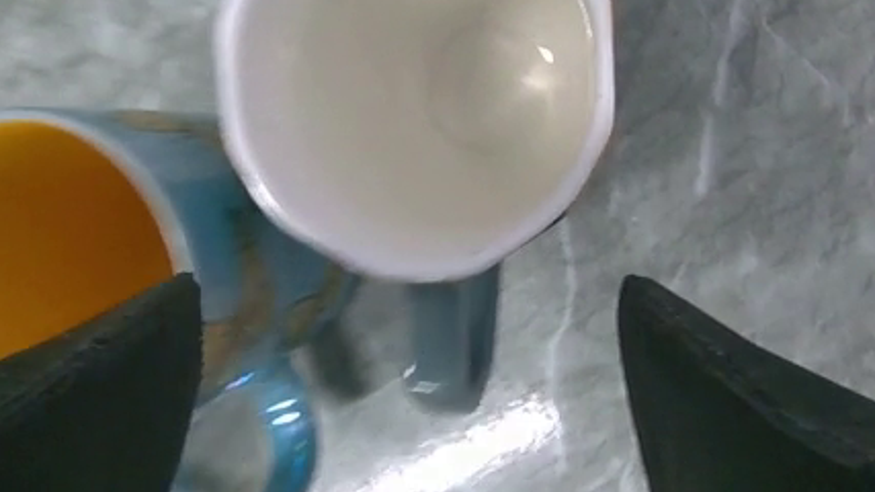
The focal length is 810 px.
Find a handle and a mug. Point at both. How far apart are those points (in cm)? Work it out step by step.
Handle: at (455, 314), depth ≈ 17.7 cm
Mug: at (351, 78), depth ≈ 19.7 cm
Difference in the image plane ≈ 6.0 cm
Depth difference = 19.7 − 17.7 = 2.0 cm
Distance = √(difference in the image plane² + depth difference²) = √(6.0² + 2.0²) = 6.3 cm
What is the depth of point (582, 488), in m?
0.274
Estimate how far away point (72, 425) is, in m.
0.098
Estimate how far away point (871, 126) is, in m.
0.244
